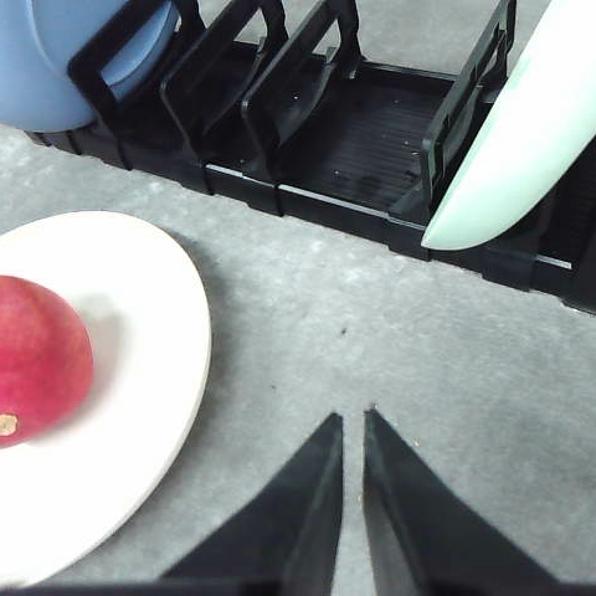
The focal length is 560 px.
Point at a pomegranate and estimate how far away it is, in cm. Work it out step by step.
Pixel: (20, 356)
Edge pixels: (18, 278), (18, 442)
Apparent size = 442 - 278 = 164 px
Physical size ~ 7.2 cm
Distance from the camera = focal length * physical size / apparent size = 560 * 7.2 / 164 = 24.6 cm
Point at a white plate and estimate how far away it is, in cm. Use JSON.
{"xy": [31, 505], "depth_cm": 26.6}
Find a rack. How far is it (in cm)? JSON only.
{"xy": [343, 142], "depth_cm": 33.3}
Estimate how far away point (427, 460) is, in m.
0.24
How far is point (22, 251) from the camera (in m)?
0.33
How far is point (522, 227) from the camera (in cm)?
24.3
